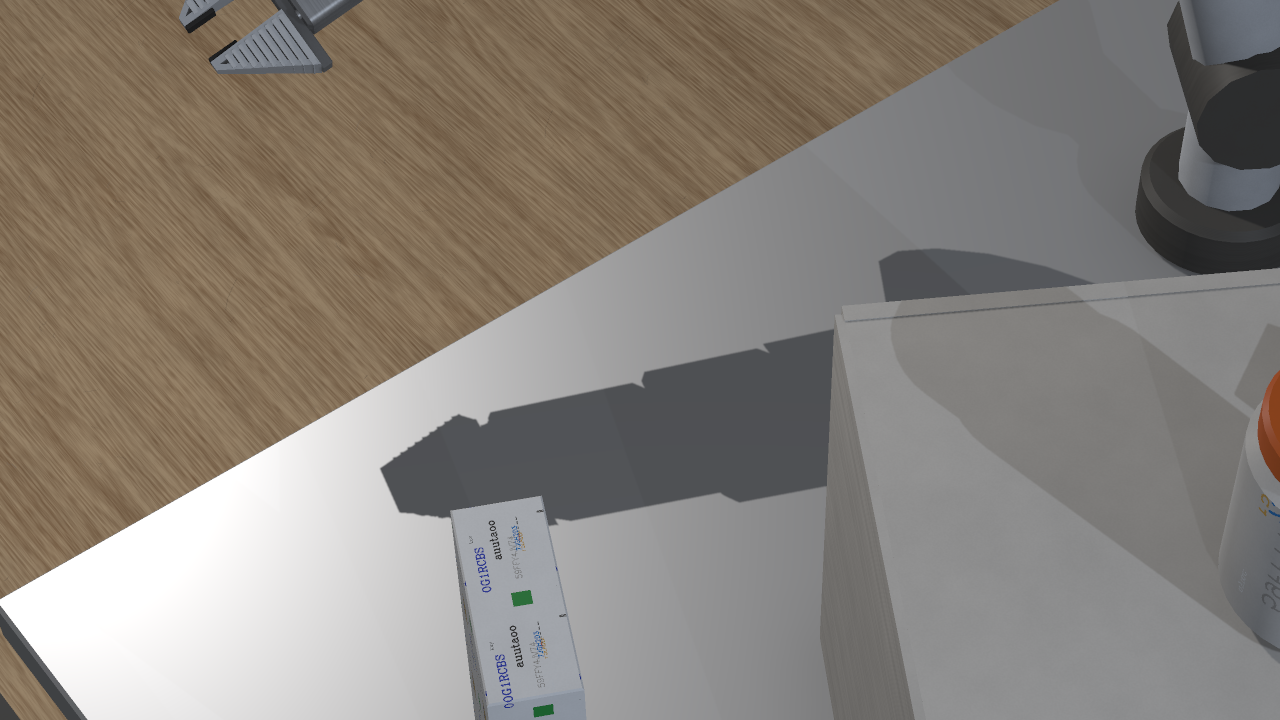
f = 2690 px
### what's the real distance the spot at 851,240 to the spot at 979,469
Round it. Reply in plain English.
It comes to 0.42 m.

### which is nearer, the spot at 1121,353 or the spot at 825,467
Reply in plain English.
The spot at 1121,353 is nearer the lens.

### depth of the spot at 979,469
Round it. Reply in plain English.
1.06 m from the camera.

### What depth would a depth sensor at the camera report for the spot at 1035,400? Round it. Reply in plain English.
Approximately 1.08 m.

